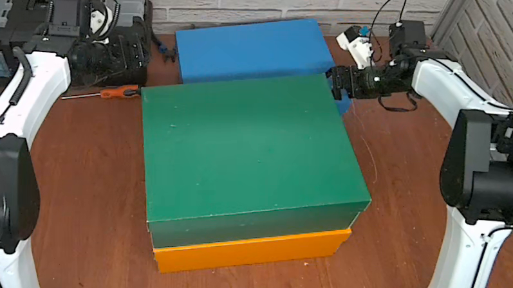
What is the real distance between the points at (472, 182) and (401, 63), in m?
0.261
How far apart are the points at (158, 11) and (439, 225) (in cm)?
79.9
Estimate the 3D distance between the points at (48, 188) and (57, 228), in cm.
9.2
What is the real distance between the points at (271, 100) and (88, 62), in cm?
31.7
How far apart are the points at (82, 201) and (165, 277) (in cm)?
22.7
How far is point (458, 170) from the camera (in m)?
0.576
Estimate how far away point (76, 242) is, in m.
0.891
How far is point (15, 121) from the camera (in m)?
0.545
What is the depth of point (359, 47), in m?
0.935
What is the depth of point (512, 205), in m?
0.570
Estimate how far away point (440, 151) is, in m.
1.019
